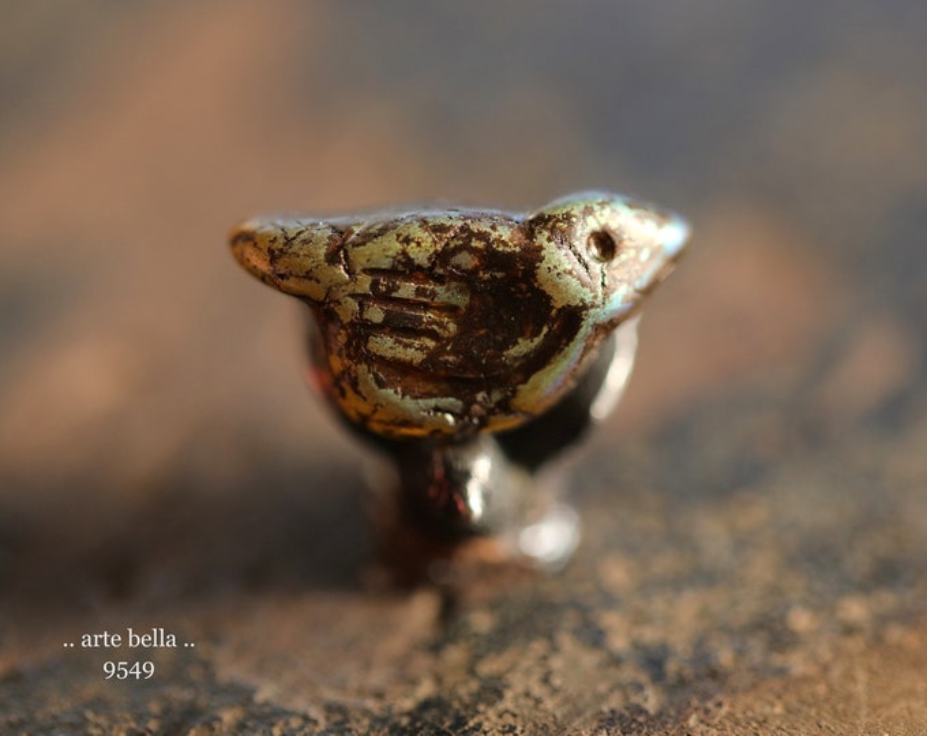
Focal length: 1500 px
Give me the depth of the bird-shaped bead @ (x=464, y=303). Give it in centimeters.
4.9 centimeters
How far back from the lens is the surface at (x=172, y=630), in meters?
0.058 meters
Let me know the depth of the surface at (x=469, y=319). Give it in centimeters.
4.9 centimeters
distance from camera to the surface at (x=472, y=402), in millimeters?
50 millimeters
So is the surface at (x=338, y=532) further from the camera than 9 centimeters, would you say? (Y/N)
N
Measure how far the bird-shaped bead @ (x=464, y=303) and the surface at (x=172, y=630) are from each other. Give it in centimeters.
1.9 centimeters
